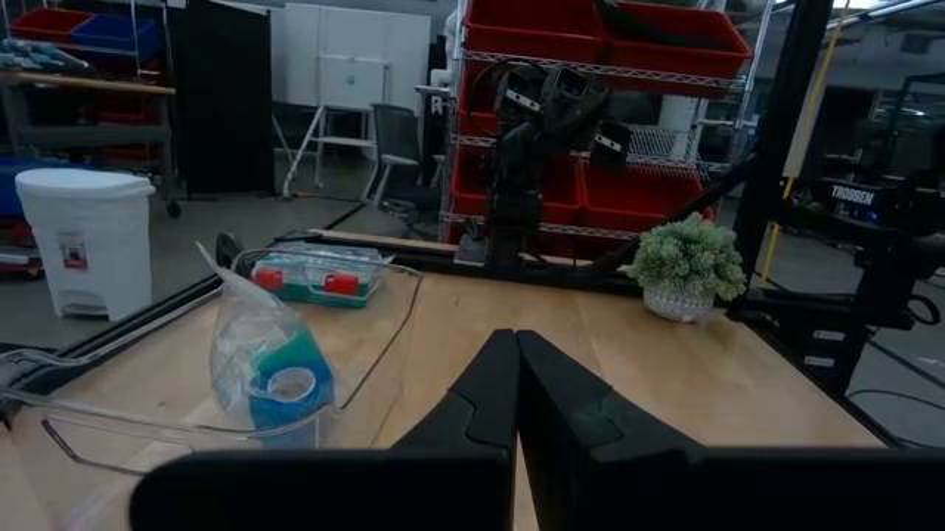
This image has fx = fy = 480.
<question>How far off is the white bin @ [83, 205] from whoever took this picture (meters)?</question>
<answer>1.933</answer>
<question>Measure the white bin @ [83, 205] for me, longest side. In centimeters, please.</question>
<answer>64.6</answer>
